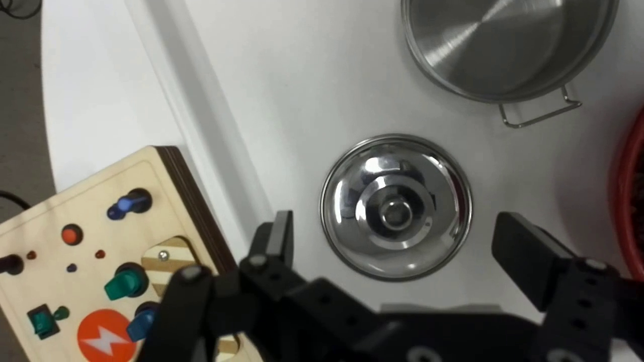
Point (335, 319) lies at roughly 0.084m from the camera.
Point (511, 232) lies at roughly 0.146m from the camera.
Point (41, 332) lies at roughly 0.241m from the camera.
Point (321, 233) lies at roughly 0.241m from the camera.
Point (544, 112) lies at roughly 0.217m from the camera.
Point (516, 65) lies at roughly 0.213m from the camera.
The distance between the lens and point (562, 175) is 0.221m.
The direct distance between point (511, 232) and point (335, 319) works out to 0.095m.
